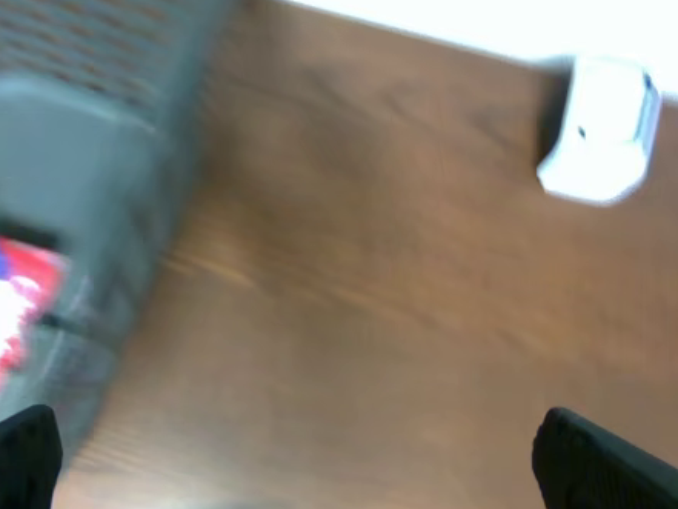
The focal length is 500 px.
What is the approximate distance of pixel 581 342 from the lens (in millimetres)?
528

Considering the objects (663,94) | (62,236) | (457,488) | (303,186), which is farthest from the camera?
(663,94)

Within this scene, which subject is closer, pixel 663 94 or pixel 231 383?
pixel 231 383

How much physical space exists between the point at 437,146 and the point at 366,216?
0.394 feet

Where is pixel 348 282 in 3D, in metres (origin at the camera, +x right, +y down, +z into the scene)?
(0.008, 0.027, 0.498)

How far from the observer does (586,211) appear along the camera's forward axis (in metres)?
0.576

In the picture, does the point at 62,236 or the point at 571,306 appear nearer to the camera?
the point at 62,236

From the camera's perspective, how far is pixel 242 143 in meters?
0.520

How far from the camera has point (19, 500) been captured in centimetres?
8.2

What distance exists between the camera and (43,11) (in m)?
0.373

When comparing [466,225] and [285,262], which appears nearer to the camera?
[285,262]

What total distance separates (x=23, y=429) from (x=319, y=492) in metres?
0.398

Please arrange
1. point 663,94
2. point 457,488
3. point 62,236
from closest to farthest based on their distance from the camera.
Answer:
point 62,236 → point 457,488 → point 663,94

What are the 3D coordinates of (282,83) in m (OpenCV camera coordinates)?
(-0.064, -0.189, 0.551)

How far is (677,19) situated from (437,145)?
0.269 metres

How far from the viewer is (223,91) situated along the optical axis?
0.535 meters

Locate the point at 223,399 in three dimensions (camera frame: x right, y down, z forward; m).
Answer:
(-0.105, 0.131, 0.443)

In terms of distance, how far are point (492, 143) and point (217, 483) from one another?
45.4 centimetres

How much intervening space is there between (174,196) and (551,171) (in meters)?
0.387

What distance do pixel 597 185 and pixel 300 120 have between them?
12.68 inches

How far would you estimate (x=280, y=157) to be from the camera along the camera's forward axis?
1.720ft

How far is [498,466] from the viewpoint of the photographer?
474mm

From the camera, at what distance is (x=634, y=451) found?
7.8 cm
